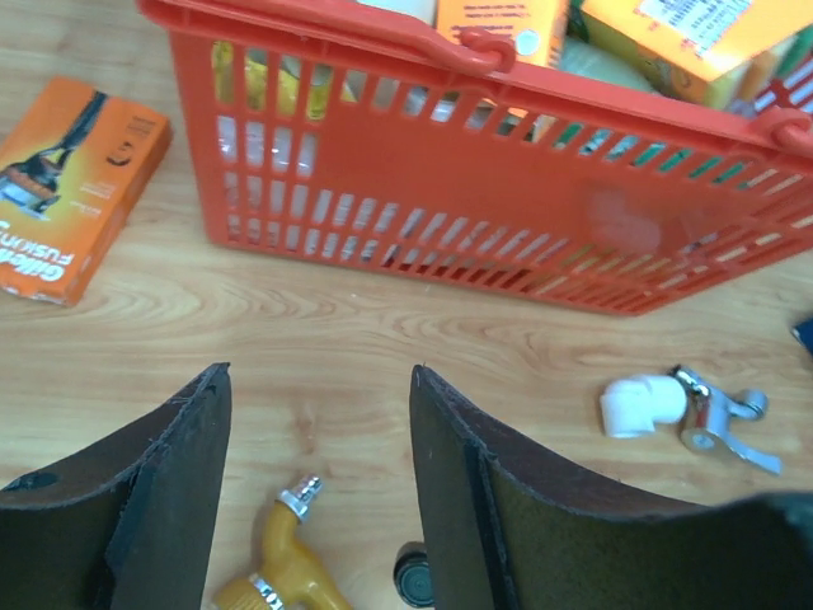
Gust hitting the orange box @ (24, 234) on its centre-facing side: would it move right or left in the photo? Left
Suppose someone mistakenly exchanged the positions of the brass fitting @ (290, 581) and the white elbow fitting @ (645, 400). Would the white elbow fitting @ (645, 400) end up on the right or left of the brass fitting @ (290, 581) from this camera's view? Left
For someone facing the camera, would it be right to tell them the white elbow fitting @ (645, 400) is on their right compared to the brass fitting @ (290, 581)? No
Sliding a ruler held flat across the picture from its top edge downward, which of the brass fitting @ (290, 581) or the white elbow fitting @ (645, 400) does the ruler reach first? The white elbow fitting
If you guide a person sharing the camera's view toward the orange box @ (24, 234) by clock directions, with 12 straight ahead, is it closer to 3 o'clock or 9 o'clock? 9 o'clock
If a scanner read this picture from top to bottom, which of the white elbow fitting @ (645, 400) or the brass fitting @ (290, 581) would get scanned first? The white elbow fitting
